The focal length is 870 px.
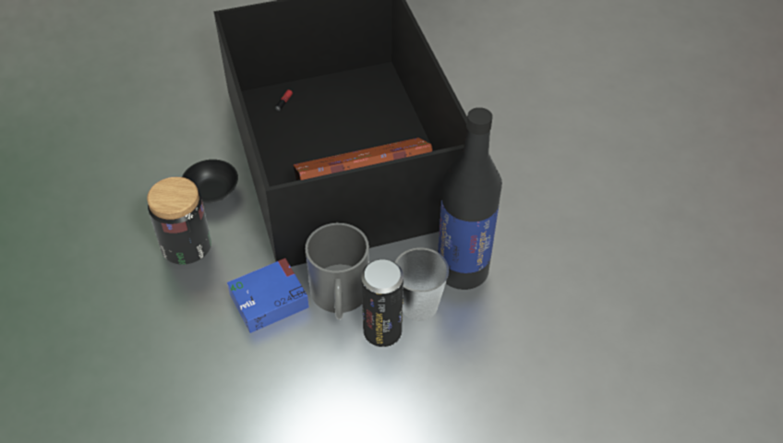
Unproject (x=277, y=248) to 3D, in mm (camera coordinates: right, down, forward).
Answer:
(-160, 38, 1229)

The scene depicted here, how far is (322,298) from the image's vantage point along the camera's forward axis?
1200 millimetres

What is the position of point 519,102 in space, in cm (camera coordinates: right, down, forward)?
(21.9, -20.3, 149.8)

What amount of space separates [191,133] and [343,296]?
445 mm

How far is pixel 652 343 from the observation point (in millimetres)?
1188

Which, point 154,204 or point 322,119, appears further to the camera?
point 322,119

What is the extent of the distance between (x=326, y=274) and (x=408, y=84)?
18.16 inches

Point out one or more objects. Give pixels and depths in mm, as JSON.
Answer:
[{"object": "mug", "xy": [336, 255], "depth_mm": 1249}, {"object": "bowl", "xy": [212, 179], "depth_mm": 1374}]

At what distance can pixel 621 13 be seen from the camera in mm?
1662

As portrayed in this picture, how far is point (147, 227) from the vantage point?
1315mm

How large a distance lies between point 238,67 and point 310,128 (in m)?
0.163

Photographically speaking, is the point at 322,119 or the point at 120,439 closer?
the point at 120,439

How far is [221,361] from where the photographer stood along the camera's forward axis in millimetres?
1167

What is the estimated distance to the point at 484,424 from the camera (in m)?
1.110

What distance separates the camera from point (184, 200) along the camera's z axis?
1194mm

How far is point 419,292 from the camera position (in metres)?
1.138

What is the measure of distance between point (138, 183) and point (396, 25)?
49.8 centimetres

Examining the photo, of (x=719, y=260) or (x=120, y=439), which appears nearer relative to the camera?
(x=120, y=439)
